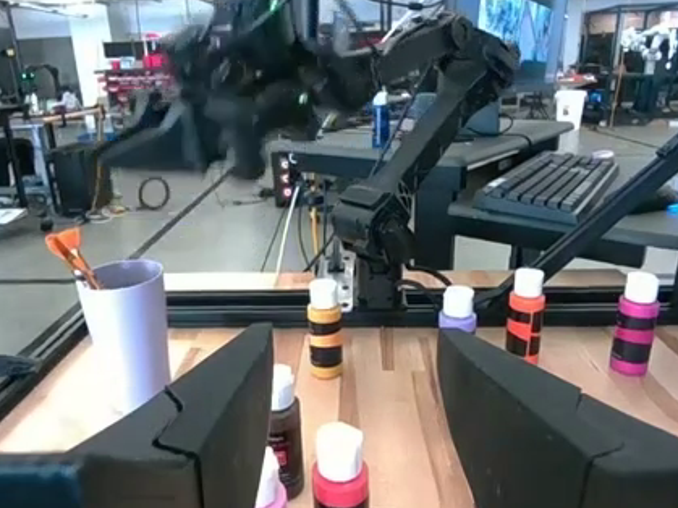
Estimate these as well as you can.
By how much does the camera's distance to the surface at (178, 240) exceed its distance to the surface at (591, 351) in metres? -> 2.99 metres
Of the surface at (41, 86) and the surface at (250, 495), which has the smaller depth? -> The surface at (250, 495)
How far does the surface at (136, 23) lie from the point of view of this shot in metres? -> 4.34 metres
I'm wondering how far the surface at (7, 120) is from the surface at (41, 86). I need it in metres. -> 0.76 metres
